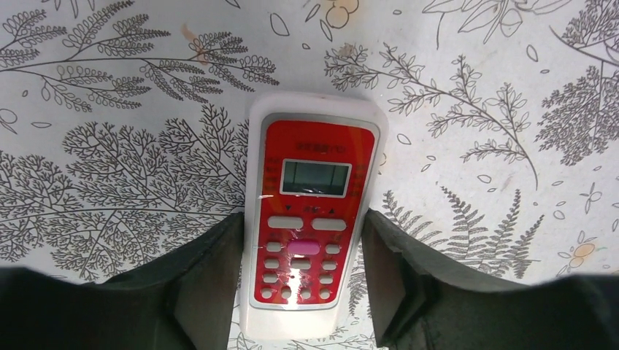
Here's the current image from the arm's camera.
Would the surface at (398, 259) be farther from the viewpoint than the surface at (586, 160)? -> no
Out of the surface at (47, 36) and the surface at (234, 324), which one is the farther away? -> the surface at (234, 324)
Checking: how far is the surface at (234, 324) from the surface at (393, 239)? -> 12.4 cm
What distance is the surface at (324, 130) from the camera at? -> 11.7 cm
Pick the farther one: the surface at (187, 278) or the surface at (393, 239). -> the surface at (393, 239)
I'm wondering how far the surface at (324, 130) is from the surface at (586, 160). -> 14.4 cm
